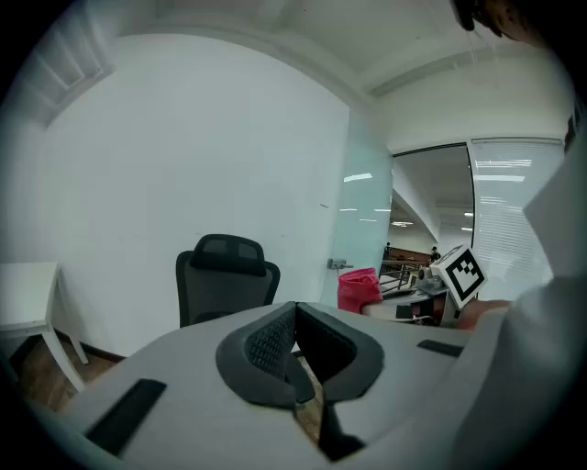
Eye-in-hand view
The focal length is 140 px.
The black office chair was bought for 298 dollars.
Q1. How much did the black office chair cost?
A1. 298 dollars

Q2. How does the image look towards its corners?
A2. The corners fade to black, as with a fisheye lens.

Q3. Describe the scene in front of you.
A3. You are in a white-walled room that looks like an office, with your dark gripper jaws over a pale surface. A black mesh-backed office chair stands near the wall, and a white table is off to the left. On the right are a bright pinkish-red item, a black-and-white square marker and a glass door leading to another area.

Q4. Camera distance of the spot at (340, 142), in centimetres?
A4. 106 centimetres

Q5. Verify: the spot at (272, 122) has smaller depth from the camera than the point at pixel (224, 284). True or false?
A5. false

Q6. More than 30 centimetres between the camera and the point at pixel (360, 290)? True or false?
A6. false

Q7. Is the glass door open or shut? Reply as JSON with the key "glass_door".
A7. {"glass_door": "open"}

